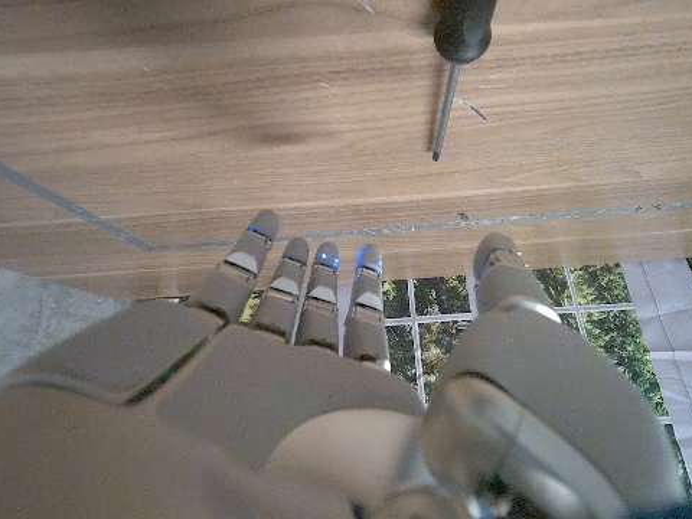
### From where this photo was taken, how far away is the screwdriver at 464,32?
The camera sees the screwdriver at 464,32 at a depth of 0.15 metres.

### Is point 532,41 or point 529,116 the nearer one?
Checking point 532,41 against point 529,116, the one with less depth is point 532,41.

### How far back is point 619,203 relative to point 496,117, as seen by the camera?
The distance from the camera to point 619,203 exceeds that to point 496,117 by 0.14 metres.

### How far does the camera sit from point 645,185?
Point 645,185 has a depth from the camera of 0.34 metres.

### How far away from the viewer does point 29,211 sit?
The depth at point 29,211 is 0.34 metres.

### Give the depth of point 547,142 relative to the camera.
Relative to the camera, point 547,142 sits at a depth of 0.26 metres.

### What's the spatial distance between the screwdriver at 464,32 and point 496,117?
The straight-line distance between the screwdriver at 464,32 and point 496,117 is 0.11 metres.

